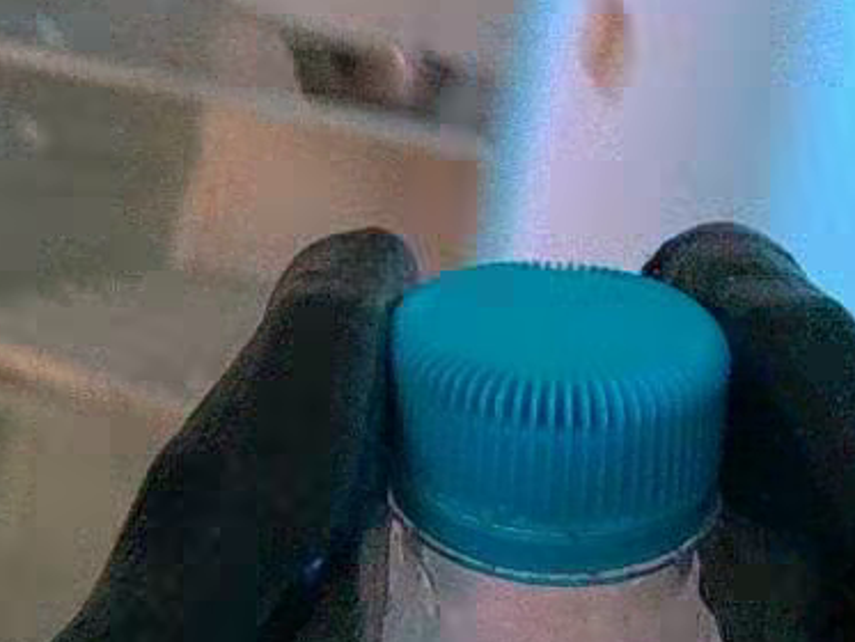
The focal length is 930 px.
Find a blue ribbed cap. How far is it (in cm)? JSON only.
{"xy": [555, 386], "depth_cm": 6.7}
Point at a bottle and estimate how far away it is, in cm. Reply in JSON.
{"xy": [576, 494], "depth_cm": 6.7}
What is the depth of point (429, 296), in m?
0.08
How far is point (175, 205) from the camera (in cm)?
71.2
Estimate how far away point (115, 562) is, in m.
0.06
